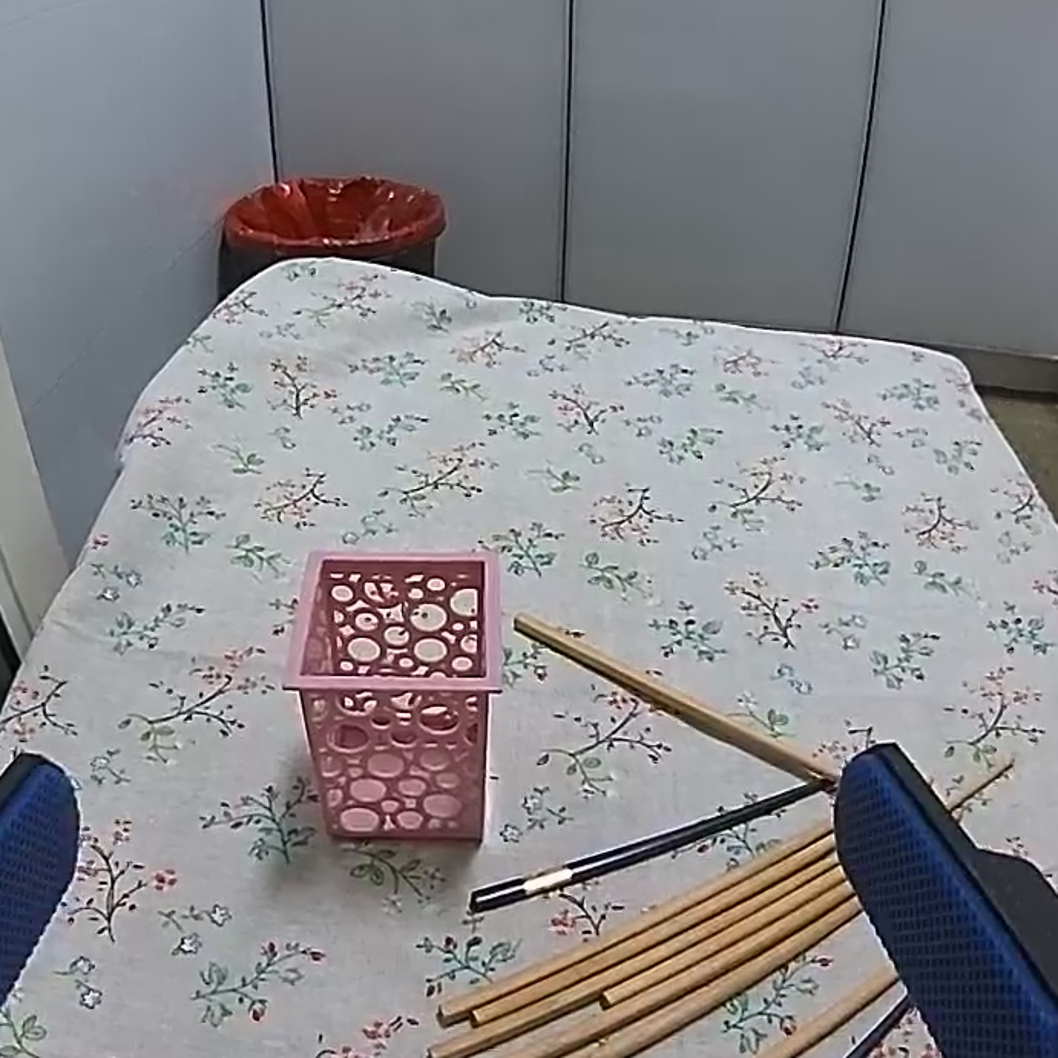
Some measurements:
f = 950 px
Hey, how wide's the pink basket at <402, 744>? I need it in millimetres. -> 68 mm
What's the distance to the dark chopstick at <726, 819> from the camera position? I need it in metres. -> 0.383 m
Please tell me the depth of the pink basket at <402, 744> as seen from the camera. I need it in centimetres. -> 34.6 cm
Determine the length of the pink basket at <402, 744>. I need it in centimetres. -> 11.8 cm
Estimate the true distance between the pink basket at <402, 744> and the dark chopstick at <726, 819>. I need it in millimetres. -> 150 mm
